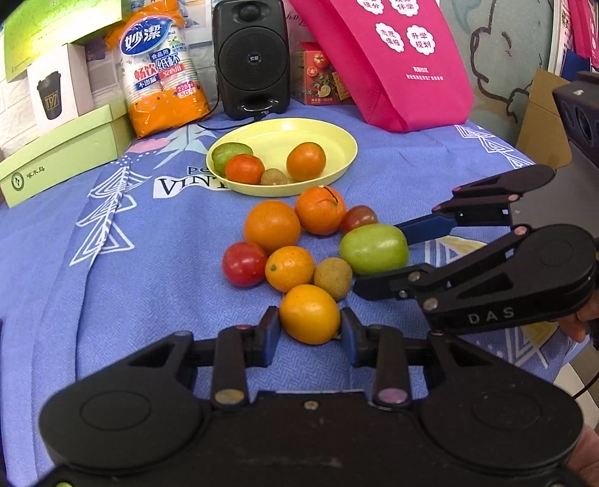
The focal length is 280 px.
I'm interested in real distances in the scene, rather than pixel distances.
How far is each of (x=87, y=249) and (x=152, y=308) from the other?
0.120 meters

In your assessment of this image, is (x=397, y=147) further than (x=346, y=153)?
Yes

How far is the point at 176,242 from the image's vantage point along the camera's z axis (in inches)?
8.45

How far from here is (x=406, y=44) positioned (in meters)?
0.407

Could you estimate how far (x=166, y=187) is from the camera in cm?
27.4

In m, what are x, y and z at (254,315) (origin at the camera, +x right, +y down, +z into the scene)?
(-0.034, 0.042, 0.169)

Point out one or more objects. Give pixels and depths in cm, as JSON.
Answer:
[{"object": "blue printed cloth", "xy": [112, 281], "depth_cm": 18.2}, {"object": "yellow plate", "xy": [337, 142], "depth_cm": 35.3}, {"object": "black speaker", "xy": [250, 56], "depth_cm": 37.3}, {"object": "pink bag", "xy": [404, 64], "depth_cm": 39.9}, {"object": "brown longan-like fruit", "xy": [332, 278], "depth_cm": 17.0}]

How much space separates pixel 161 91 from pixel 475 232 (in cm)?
50.4

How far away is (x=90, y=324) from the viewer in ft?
0.492

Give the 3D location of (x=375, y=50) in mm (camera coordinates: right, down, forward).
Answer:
(107, -322, 361)

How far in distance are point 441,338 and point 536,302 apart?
4.4cm

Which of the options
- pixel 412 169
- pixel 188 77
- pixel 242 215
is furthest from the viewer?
pixel 188 77

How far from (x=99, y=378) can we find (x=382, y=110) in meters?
0.453

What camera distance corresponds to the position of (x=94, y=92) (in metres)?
0.366

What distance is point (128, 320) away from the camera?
157 mm

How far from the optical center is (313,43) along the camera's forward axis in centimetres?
43.2

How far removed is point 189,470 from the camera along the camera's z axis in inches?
1.39
